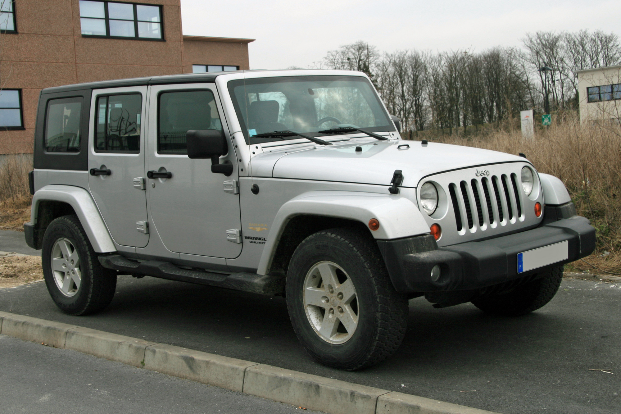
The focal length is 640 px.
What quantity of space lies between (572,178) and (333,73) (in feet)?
15.5

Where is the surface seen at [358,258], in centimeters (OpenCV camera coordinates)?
(29, 30, 380)

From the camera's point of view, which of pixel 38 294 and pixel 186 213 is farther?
pixel 38 294

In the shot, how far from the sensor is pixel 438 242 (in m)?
3.82

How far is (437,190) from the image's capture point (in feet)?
12.8

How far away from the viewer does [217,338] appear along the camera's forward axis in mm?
5086

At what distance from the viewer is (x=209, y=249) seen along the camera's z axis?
4.86m

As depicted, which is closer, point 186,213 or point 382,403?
point 382,403

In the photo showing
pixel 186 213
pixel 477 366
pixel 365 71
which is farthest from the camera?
pixel 365 71

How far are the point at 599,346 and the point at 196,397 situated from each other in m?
2.77

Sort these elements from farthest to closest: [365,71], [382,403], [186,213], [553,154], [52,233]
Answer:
[365,71], [553,154], [52,233], [186,213], [382,403]

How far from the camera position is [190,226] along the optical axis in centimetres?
497

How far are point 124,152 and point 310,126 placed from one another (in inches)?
67.1

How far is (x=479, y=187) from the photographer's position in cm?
405

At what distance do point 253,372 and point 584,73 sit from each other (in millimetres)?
17349

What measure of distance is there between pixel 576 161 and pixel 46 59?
76.9 ft

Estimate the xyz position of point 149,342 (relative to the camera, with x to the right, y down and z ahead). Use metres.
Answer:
(-1.19, 1.00, 4.73)

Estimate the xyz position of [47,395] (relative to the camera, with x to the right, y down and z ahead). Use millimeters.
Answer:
(-1715, 1229, 4168)

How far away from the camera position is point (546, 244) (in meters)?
4.04

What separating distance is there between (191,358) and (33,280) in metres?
4.38

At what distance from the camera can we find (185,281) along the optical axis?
16.5 feet

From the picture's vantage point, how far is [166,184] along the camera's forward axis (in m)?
5.11

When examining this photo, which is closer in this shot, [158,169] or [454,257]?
[454,257]
